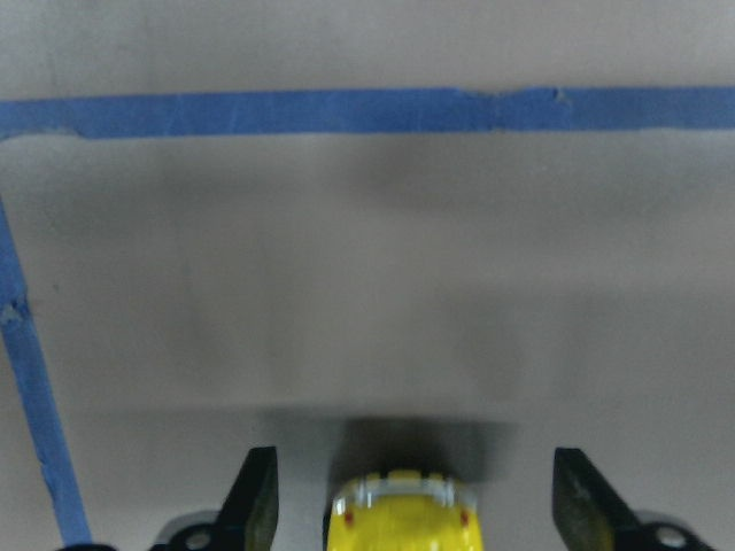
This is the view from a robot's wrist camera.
> How far off is the yellow beetle car from the fingertips in each gripper direction? [cm] Number only. Use signs: + is right and up and forward.
(-0.3, -1.2, -0.3)
